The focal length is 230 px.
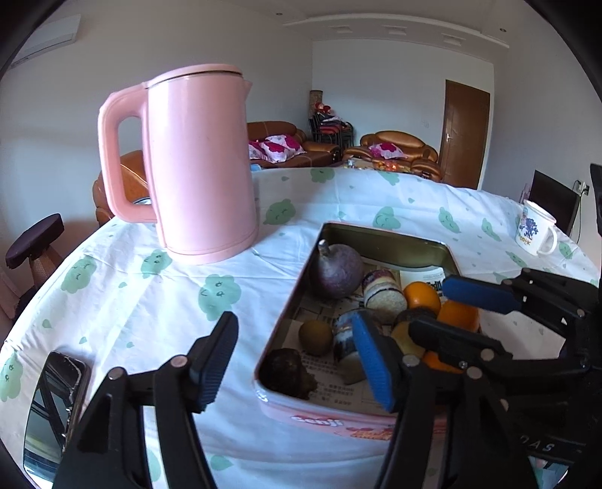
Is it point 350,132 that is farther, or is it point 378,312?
point 350,132

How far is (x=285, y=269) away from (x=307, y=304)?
60 mm

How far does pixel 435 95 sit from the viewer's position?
271.3 cm

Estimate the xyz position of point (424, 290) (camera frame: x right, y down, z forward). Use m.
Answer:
(0.116, 0.029, 0.179)

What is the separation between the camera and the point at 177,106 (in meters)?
0.169

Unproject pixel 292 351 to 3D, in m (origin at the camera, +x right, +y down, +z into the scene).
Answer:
(-0.001, 0.056, 0.129)

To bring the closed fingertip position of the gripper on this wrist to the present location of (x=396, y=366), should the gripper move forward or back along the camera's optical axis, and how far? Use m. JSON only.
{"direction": "back", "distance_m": 0.058}

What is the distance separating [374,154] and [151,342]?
357.2cm

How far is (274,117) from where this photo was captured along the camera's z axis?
319.1 centimetres

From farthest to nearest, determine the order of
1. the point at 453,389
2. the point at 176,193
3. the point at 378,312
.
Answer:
1. the point at 176,193
2. the point at 378,312
3. the point at 453,389

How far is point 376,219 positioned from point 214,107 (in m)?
0.294

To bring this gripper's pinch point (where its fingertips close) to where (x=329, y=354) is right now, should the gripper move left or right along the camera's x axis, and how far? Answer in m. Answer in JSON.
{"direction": "right", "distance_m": 0.027}

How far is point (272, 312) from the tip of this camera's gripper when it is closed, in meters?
0.078

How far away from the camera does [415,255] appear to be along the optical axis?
0.243m

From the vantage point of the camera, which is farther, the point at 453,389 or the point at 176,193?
the point at 176,193

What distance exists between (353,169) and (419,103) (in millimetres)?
4187

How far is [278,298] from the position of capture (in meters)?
0.220

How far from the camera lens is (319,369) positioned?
0.155 meters

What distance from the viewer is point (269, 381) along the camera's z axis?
11.3cm

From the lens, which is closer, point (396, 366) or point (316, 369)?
point (396, 366)

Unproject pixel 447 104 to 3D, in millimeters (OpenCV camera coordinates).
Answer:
(2695, -2701, 2690)

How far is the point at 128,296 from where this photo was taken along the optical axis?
0.208m

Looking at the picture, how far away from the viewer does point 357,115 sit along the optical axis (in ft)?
11.992

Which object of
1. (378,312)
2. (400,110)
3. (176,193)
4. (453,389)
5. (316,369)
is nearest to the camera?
(453,389)

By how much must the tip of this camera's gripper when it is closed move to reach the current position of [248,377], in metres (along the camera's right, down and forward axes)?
(-0.033, 0.053, 0.020)

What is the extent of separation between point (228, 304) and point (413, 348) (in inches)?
6.44

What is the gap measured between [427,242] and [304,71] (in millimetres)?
4739
